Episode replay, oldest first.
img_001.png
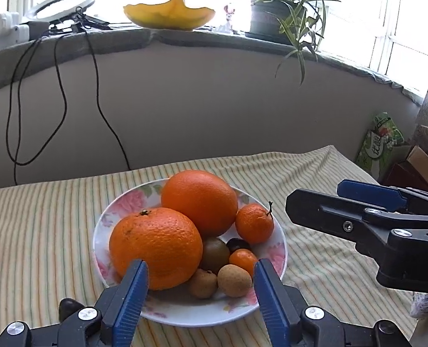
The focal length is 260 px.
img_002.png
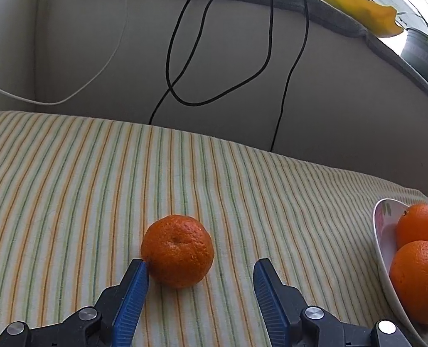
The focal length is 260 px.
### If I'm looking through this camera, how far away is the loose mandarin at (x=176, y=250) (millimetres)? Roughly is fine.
117 mm

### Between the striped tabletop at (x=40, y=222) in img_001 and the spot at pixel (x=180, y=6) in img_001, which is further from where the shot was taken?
the spot at pixel (x=180, y=6) in img_001

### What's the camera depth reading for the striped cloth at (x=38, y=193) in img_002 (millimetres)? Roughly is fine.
141 mm

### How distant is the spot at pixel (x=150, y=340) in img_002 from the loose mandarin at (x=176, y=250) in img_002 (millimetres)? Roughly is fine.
49 mm

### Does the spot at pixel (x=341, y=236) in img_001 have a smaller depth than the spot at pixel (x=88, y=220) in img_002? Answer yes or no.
yes

